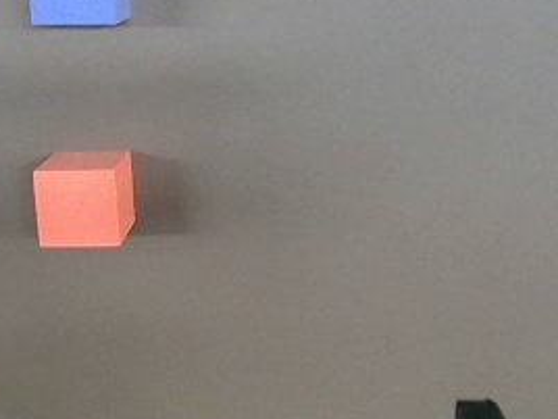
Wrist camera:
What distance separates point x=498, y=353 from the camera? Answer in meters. 0.695m
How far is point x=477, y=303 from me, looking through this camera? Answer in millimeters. 681mm
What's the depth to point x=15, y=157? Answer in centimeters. 65.0cm
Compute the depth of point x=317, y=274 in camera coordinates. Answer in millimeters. 677mm
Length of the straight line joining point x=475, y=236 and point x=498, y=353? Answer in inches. 4.2in
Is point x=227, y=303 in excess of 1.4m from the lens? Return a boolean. False
